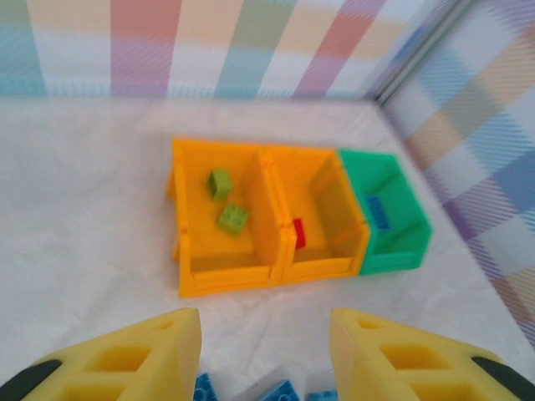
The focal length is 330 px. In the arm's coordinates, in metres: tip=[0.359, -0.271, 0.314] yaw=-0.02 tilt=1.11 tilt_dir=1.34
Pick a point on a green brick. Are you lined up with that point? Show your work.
Green brick: at (232, 219)
Going straight down, the gripper lands: below the picture
Error right in the picture: about 0.065 m
Error up in the picture: about 0.205 m
Picture right, in the arm's axes = (cos(yaw), sin(yaw)) = (cos(-0.02), sin(-0.02)) = (1.000, -0.020)
Picture up, in the arm's axes = (-sin(yaw), cos(yaw)) = (0.020, 1.000)
Move = error right * picture right + error up * picture up = 0.065 * (1.000, -0.020) + 0.205 * (0.020, 1.000) = (0.069, 0.204) m
Goal = tip + move = (0.359, -0.271) + (0.069, 0.204) = (0.428, -0.067) m
Length of the move = sqrt(0.069^2 + 0.204^2) = 0.215 m
Lined up (within 0.02 m)? 0.215 >= 0.02, so no
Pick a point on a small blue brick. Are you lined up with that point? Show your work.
Small blue brick: at (205, 386)
Going straight down, the gripper lands: below the picture
Error right in the picture: about 0.048 m
Error up in the picture: about 0.013 m
Picture right, in the arm's axes = (cos(yaw), sin(yaw)) = (cos(-0.02), sin(-0.02)) = (1.000, -0.020)
Picture up, in the arm's axes = (-sin(yaw), cos(yaw)) = (0.020, 1.000)
Move = error right * picture right + error up * picture up = 0.048 * (1.000, -0.020) + 0.013 * (0.020, 1.000) = (0.048, 0.012) m
Goal = tip + move = (0.359, -0.271) + (0.048, 0.012) = (0.407, -0.259) m
Length of the move = sqrt(0.048^2 + 0.012^2) = 0.049 m
Lined up (within 0.02 m)? 0.049 >= 0.02, so no
